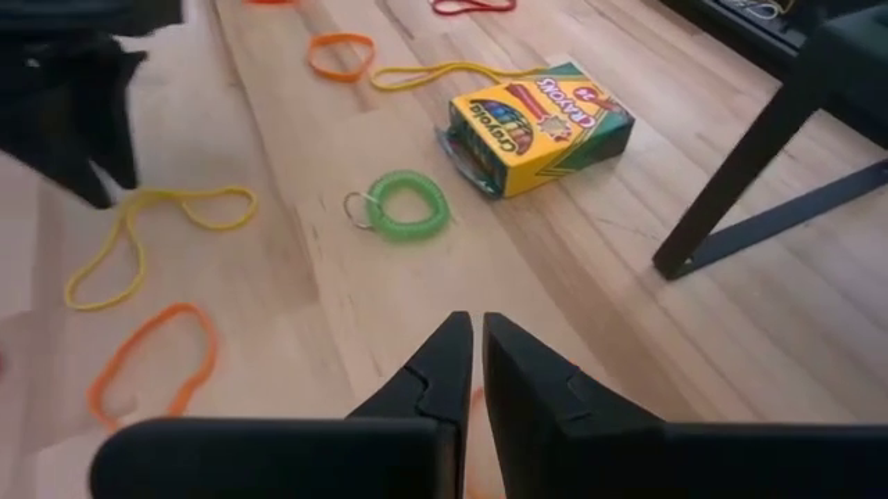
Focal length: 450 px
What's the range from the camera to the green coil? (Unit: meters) 0.256 m.
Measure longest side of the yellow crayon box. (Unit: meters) 0.112 m.
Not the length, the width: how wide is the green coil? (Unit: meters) 0.047 m.
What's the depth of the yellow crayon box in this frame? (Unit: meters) 0.278 m.
